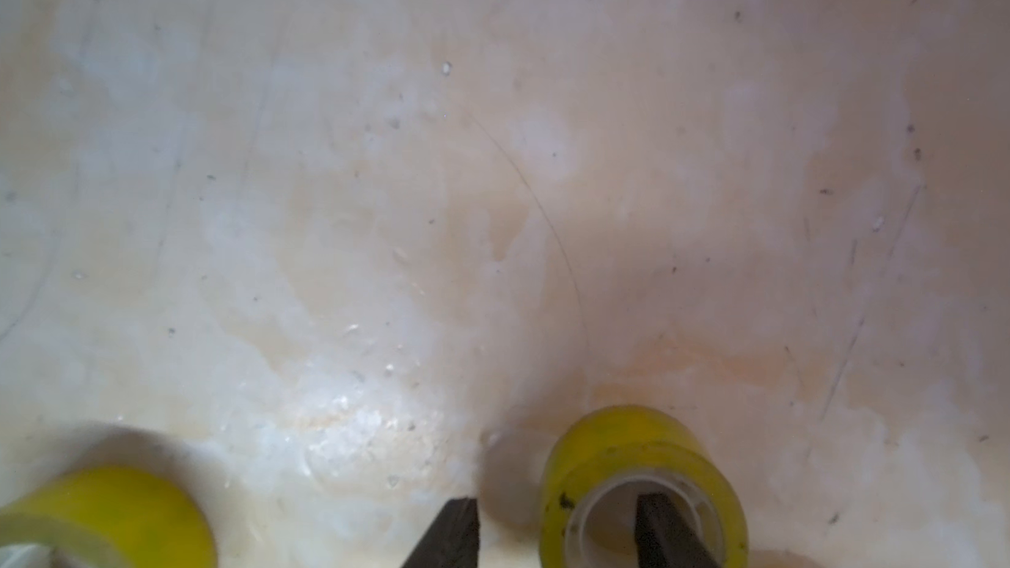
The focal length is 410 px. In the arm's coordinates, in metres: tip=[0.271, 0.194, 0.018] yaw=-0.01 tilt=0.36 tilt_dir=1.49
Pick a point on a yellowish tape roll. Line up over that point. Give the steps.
Yellowish tape roll: at (90, 565)
Going straight down, the gripper lands at: (551, 532)
Offset right in the image ≈ -0.098 m
Offset up in the image ≈ -0.002 m
Image right, in the arm's axes = (cos(yaw), sin(yaw)) = (cos(-0.01), sin(-0.01)) = (1.000, -0.010)
Image up, in the arm's axes = (-sin(yaw), cos(yaw)) = (0.010, 1.000)
Move = offset right × image right + offset up × image up = -0.098 × (1.000, -0.010) + (-0.002) × (0.010, 1.000) = (-0.098, -0.001) m
Goal = tip + move = (0.271, 0.194) + (-0.098, -0.001) = (0.173, 0.193) m
Distance to move = √((-0.098)² + (-0.001)²) = 0.098 m
Already lined up (within 0.02 m)? 0.098 ≥ 0.02, so no
